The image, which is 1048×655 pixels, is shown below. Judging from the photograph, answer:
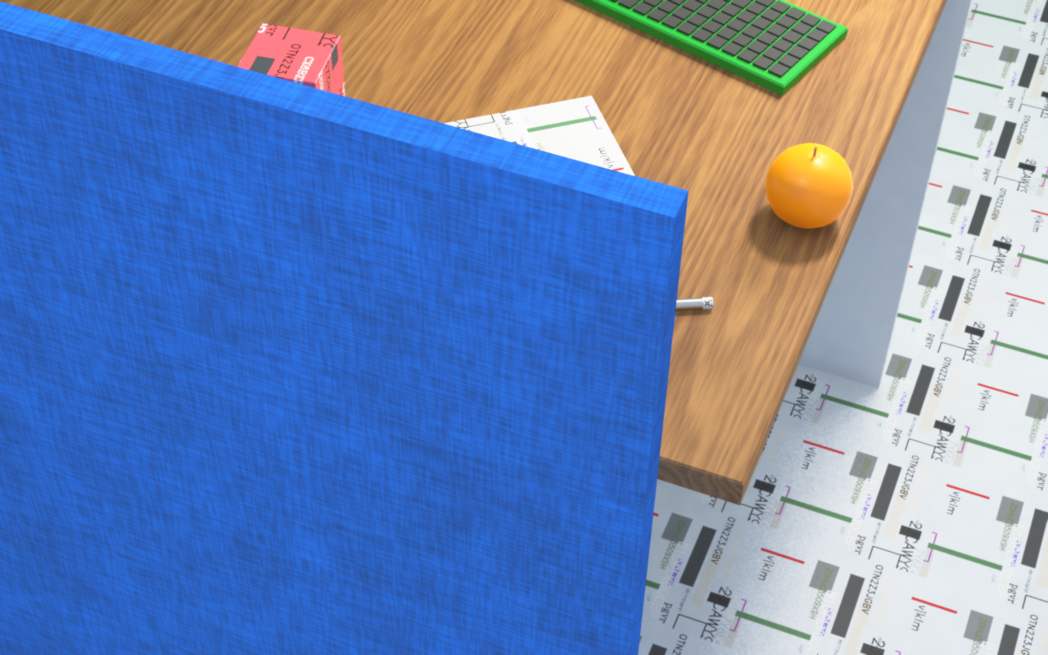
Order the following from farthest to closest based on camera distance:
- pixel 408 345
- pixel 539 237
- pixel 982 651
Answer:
pixel 982 651 → pixel 408 345 → pixel 539 237

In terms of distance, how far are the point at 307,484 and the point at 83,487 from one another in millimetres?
194

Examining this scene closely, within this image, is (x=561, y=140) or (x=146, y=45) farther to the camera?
(x=561, y=140)

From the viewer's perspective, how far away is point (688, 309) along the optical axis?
1.579m

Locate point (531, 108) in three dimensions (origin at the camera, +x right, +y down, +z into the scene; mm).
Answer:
(8, -218, 1741)

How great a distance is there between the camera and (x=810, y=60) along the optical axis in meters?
1.822

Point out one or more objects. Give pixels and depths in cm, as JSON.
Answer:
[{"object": "battery", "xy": [694, 304], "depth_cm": 157.7}]

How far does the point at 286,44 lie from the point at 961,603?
1.372 metres

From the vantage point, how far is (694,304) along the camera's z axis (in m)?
1.577

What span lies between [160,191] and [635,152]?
87.3cm

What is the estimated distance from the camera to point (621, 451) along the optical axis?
92.1 cm

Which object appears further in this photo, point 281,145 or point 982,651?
point 982,651

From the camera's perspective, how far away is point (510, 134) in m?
1.713

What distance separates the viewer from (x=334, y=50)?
1.513m

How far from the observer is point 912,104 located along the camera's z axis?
7.624 feet

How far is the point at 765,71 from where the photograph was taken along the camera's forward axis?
5.930 feet

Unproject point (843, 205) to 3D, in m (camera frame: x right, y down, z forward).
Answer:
(0.297, -0.114, 1.628)

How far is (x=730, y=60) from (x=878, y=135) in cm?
17.5
